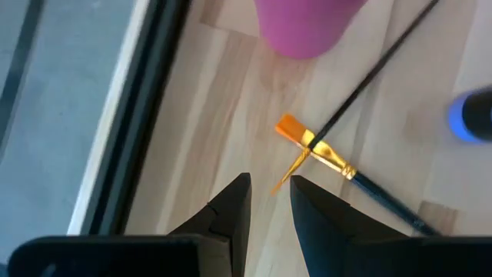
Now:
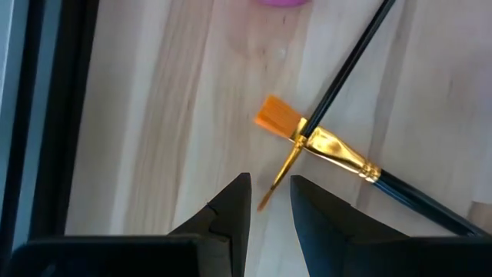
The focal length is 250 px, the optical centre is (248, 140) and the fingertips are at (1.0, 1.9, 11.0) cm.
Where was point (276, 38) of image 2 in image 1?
[292, 78]
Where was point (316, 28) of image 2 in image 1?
[320, 73]
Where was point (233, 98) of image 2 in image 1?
[260, 115]
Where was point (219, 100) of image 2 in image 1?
[250, 115]
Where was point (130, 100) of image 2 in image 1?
[190, 111]
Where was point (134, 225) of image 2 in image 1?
[179, 212]
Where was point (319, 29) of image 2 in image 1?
[321, 75]
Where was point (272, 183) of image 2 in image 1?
[282, 178]
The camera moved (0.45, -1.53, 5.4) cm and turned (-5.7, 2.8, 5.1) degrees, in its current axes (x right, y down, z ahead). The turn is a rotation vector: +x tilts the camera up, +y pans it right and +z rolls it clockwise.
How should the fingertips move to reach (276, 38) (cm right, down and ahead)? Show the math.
Same point in image 1: (292, 78)
Lens distortion: small
With the camera's turn undone = (292, 78) rotated by (5.7, -2.8, -5.1) degrees = (274, 48)
Disparity in y = 48 - 38 = 10 px
Pixels from centre = 48 - 140 = -92 px
Depth = (focal length * move down - pixels from centre * move ahead) / disparity = (250 * (-1.53) - (-92) * 5.4) / 10 = (-382.5 - (-496.8)) / 10 = 114.3 / 10 = 11.4 cm
Right of the camera = (x - centre x) * depth / focal length = (276 - 248) * 11.4 / 250 = 1.3 cm
Down from the camera = (y - centre y) * depth / focal length = (38 - 140) * 11.4 / 250 = -4.7 cm
Offset = (right, down, depth) - fingertips = (1.3, -4.7, 11.4) - (1.0, 1.9, 11.0) = (0.3, -6.6, 0.4) cm
Is that point where the fingertips would close? no
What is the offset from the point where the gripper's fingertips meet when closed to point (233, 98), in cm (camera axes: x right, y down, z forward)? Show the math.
Same point in image 1: (260, 115)
Lens distortion: small
With the camera's turn undone = (260, 115) rotated by (5.7, -2.8, -5.1) degrees = (244, 89)
Disparity in x = 244 - 233 = 11 px
Pixels from centre = 244 - 248 = -4 px
Depth = (focal length * move right - pixels from centre * move ahead) / disparity = (250 * 0.45 - (-4) * 5.4) / 11 = (112.5 - (-21.6)) / 11 = 134.1 / 11 = 12.2 cm
Right of the camera = (x - centre x) * depth / focal length = (233 - 248) * 12.2 / 250 = -0.7 cm
Down from the camera = (y - centre y) * depth / focal length = (98 - 140) * 12.2 / 250 = -2.0 cm
Offset = (right, down, depth) - fingertips = (-0.7, -2.0, 12.2) - (1.0, 1.9, 11.0) = (-1.7, -3.9, 1.2) cm
Is that point where the fingertips would close? no
